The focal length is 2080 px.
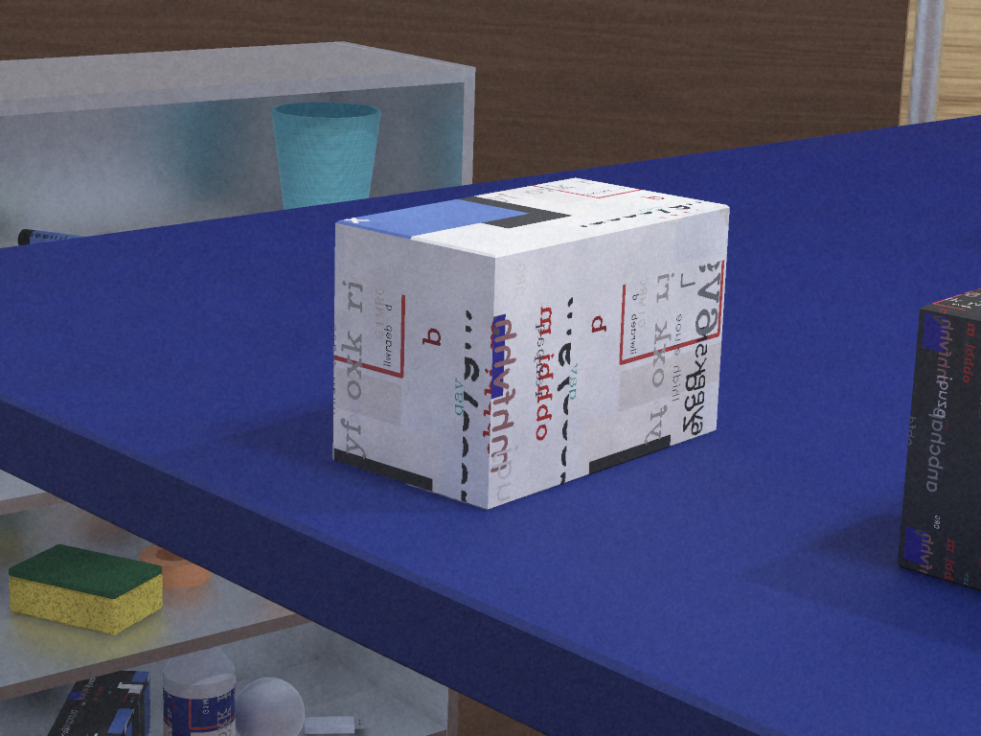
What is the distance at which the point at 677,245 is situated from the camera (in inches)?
26.86

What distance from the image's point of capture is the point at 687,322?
2.280 feet

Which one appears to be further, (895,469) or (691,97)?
(691,97)

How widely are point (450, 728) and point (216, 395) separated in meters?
1.05

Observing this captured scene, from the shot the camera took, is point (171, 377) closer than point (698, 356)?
No

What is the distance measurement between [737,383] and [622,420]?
0.12 m

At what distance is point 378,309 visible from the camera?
650 millimetres

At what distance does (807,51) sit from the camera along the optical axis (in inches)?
119.04

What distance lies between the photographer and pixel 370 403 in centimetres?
66.0

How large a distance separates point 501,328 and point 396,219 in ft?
0.20

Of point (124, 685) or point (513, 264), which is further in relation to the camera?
point (124, 685)

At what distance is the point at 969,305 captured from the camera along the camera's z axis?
1.900 ft

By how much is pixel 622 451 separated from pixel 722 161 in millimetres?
611

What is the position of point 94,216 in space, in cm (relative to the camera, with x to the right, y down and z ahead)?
(-31.2, -12.0, 163.9)

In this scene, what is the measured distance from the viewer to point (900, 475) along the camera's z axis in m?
0.68

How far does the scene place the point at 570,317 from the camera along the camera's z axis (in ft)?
2.12

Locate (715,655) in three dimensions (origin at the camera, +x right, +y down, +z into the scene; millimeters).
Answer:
(58, 74, 533)
